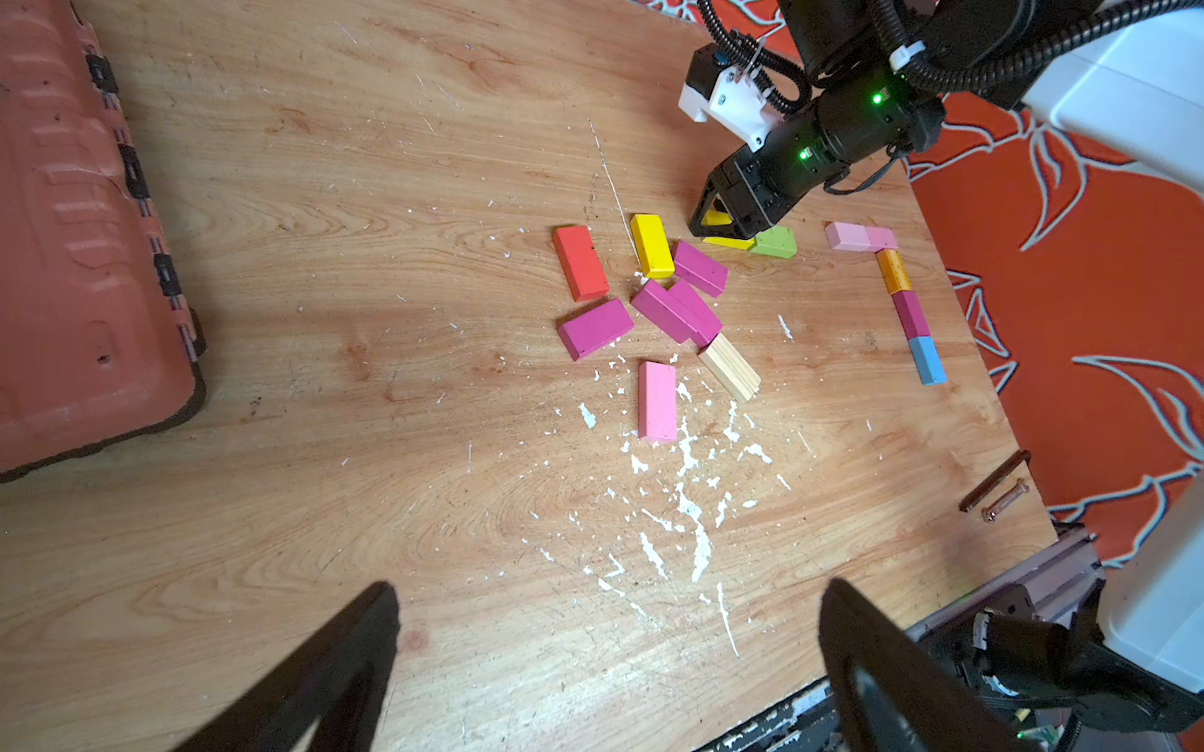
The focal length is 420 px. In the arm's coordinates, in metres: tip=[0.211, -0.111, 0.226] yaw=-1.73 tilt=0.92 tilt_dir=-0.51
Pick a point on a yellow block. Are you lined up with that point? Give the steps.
Yellow block: at (658, 267)
Where the gripper would land if lowered straight down: (477, 561)
Offset right in the image ≈ 0.135 m
Offset up in the image ≈ 0.232 m
Image right, in the arm's axes = (cos(yaw), sin(yaw)) = (cos(-1.73), sin(-1.73)) = (-0.159, -0.987)
Image up, in the arm's axes = (-sin(yaw), cos(yaw)) = (0.987, -0.159)
Move = offset right × image right + offset up × image up = 0.135 × (-0.159, -0.987) + 0.232 × (0.987, -0.159) = (0.208, -0.170) m
New position = tip + move = (0.211, -0.111) + (0.208, -0.170) = (0.419, -0.281) m
Length of the move = √(0.208² + (-0.170)²) = 0.269 m
Lined up (within 0.02 m)? 0.269 ≥ 0.02, so no
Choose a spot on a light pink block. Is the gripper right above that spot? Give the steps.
Light pink block: at (658, 377)
Where the gripper would land if lowered straight down: (477, 561)
Offset right in the image ≈ 0.131 m
Offset up in the image ≈ 0.131 m
Image right, in the arm's axes = (cos(yaw), sin(yaw)) = (cos(-1.73), sin(-1.73)) = (-0.159, -0.987)
Image up, in the arm's axes = (-sin(yaw), cos(yaw)) = (0.987, -0.159)
Move = offset right × image right + offset up × image up = 0.131 × (-0.159, -0.987) + 0.131 × (0.987, -0.159) = (0.108, -0.150) m
New position = tip + move = (0.211, -0.111) + (0.108, -0.150) = (0.319, -0.261) m
Length of the move = √(0.108² + (-0.150)²) = 0.185 m
Lined up (within 0.02 m)? 0.185 ≥ 0.02, so no
